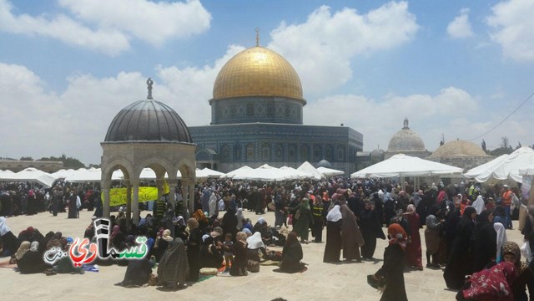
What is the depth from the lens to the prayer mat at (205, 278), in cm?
803.9
